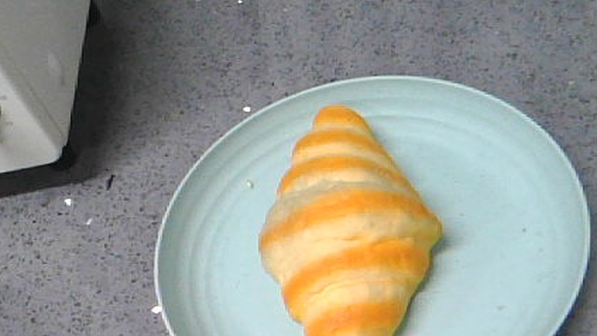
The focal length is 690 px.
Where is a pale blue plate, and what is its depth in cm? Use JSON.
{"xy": [487, 168], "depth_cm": 35.5}
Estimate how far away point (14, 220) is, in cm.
41.8
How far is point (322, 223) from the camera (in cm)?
30.5
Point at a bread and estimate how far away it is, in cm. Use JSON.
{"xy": [349, 235], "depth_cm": 30.1}
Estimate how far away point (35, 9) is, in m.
0.39
